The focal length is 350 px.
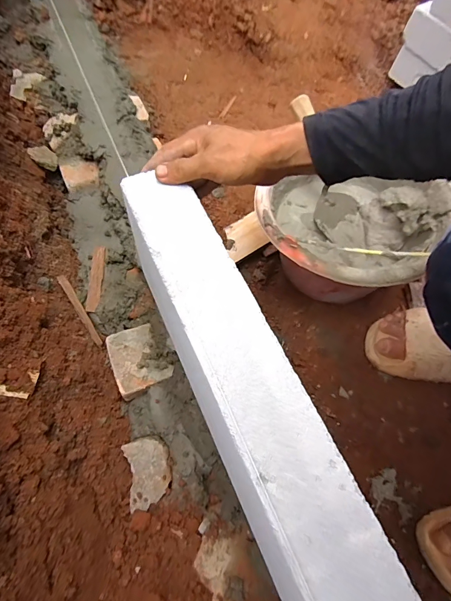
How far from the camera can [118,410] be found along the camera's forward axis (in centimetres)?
53.5

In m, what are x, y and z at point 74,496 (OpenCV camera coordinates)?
(-0.187, 0.242, 0.416)

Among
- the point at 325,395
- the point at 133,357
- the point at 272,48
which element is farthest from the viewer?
the point at 272,48

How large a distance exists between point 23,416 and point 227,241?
18.24 inches

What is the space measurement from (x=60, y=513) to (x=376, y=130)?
52.6cm

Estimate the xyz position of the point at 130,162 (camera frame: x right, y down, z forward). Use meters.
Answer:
(-0.191, -0.276, 0.700)

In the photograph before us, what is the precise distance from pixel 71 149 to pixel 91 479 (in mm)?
663

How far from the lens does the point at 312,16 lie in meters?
0.972

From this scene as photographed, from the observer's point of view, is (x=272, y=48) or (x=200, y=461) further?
(x=272, y=48)

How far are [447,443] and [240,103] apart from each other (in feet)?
2.872

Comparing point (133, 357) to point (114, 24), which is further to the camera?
point (114, 24)

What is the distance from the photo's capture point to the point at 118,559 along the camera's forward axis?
0.421m

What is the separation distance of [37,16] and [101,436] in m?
1.080

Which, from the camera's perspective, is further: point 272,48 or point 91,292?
point 272,48

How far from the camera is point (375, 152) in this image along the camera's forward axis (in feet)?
1.147

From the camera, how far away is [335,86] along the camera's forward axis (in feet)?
3.162

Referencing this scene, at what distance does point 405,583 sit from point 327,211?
1.731ft

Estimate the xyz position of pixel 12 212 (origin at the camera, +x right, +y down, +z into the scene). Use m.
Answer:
(-0.335, -0.138, 0.538)

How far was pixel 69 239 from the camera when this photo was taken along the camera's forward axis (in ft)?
2.124

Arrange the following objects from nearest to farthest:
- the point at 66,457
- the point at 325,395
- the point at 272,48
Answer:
the point at 66,457
the point at 325,395
the point at 272,48

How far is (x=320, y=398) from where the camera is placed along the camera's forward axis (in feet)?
1.981

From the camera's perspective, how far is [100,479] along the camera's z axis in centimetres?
46.2

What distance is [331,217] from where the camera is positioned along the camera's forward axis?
63.6 centimetres
